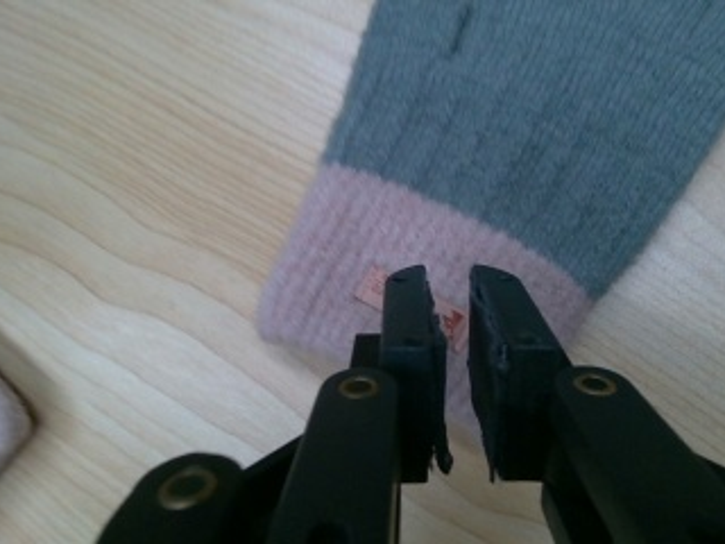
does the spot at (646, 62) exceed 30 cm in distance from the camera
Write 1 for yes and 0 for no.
0
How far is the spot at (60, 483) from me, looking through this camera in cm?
16.1 cm
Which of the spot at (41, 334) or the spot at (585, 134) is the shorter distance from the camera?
the spot at (585, 134)
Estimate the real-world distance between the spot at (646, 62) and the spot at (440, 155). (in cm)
6.5 cm
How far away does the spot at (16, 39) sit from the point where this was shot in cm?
19.1 cm
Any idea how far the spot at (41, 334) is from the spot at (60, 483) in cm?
4.8 cm
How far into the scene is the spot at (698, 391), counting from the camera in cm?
12.6 cm
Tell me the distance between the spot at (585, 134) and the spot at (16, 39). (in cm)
20.3 cm
